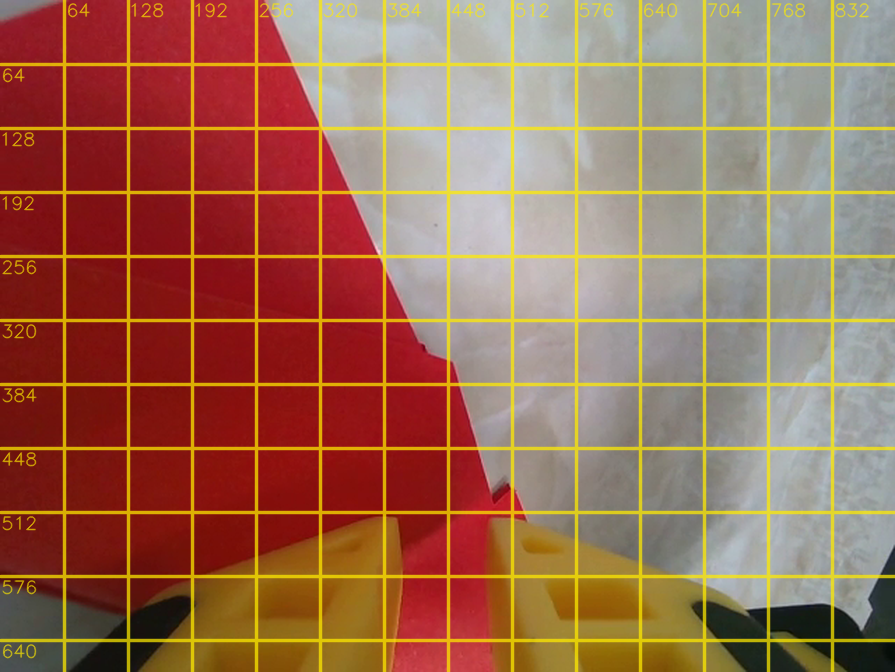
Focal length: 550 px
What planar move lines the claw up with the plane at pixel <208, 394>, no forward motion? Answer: 0.030 m to the left and 0.035 m up.
